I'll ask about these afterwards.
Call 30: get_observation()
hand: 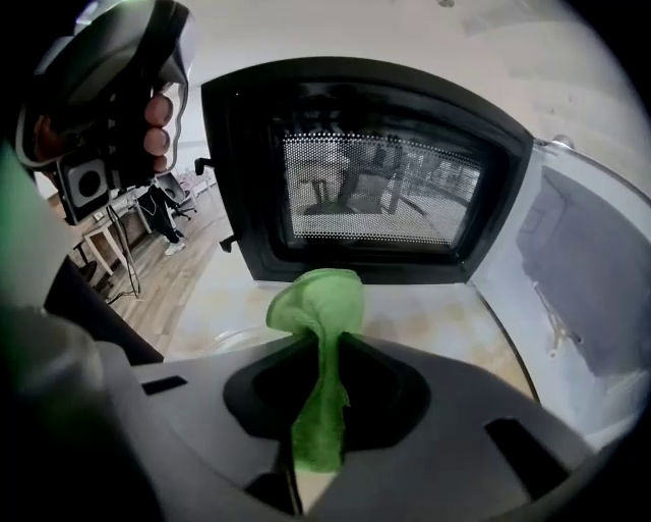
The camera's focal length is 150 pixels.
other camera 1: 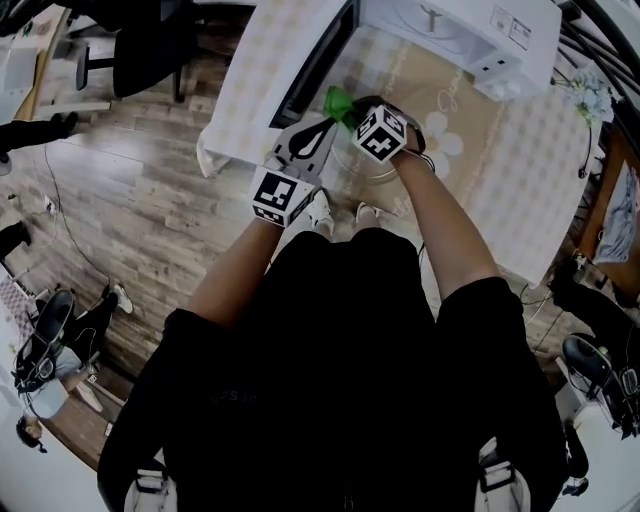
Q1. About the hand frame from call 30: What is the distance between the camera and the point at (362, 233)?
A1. approx. 175 mm

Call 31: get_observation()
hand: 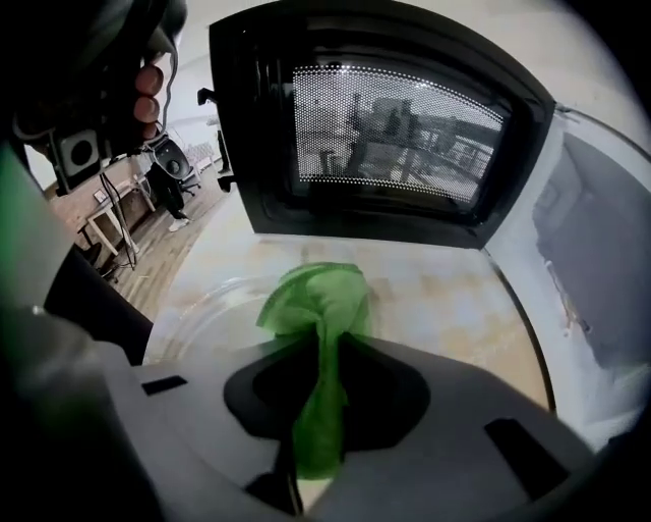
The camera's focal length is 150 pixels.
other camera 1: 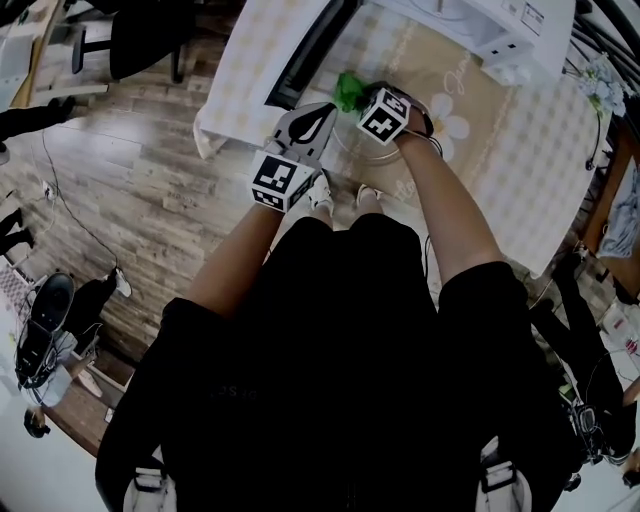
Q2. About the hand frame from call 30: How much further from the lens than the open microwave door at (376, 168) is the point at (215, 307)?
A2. approx. 59 mm

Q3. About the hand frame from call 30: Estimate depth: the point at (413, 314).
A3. approx. 185 mm

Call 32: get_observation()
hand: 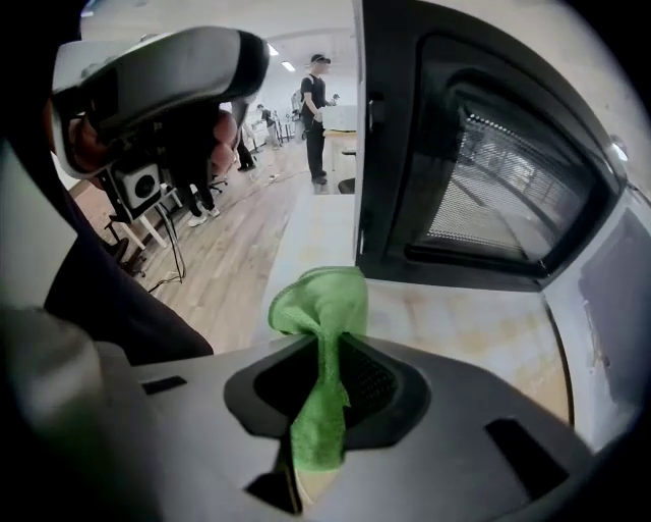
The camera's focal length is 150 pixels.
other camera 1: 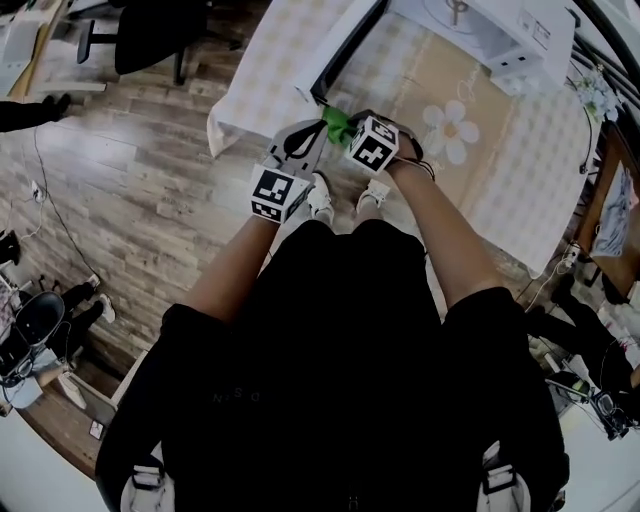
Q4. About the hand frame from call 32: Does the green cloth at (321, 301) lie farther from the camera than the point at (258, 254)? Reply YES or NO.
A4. NO

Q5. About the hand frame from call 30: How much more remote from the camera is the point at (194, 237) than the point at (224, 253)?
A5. approx. 1492 mm

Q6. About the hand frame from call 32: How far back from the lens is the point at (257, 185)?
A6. approx. 2347 mm

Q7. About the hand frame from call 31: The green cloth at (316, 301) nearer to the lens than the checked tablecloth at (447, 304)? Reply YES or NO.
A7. YES

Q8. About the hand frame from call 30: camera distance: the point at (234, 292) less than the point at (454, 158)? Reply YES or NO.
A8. NO

